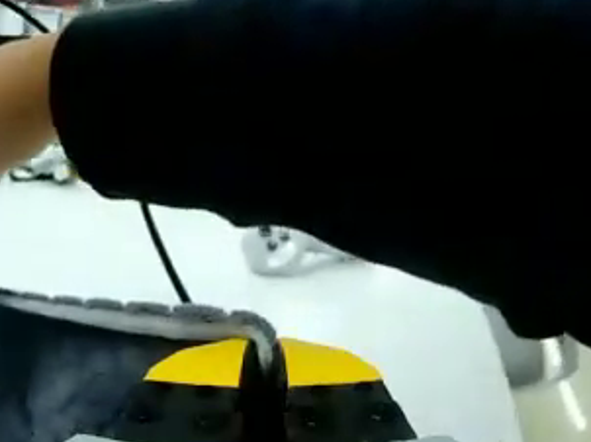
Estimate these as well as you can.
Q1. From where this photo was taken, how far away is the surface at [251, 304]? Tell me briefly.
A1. The surface at [251, 304] sits about 347 mm away.

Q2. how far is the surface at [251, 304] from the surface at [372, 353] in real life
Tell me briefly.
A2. That's roughly 114 mm.

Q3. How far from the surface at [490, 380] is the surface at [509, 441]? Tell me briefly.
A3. Roughly 56 mm.

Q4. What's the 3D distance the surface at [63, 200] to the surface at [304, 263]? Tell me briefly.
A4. Just about 417 mm.

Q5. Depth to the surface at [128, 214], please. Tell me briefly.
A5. 547 mm, roughly.

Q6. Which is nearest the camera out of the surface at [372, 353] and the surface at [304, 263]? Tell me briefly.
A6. The surface at [372, 353] sits closer.

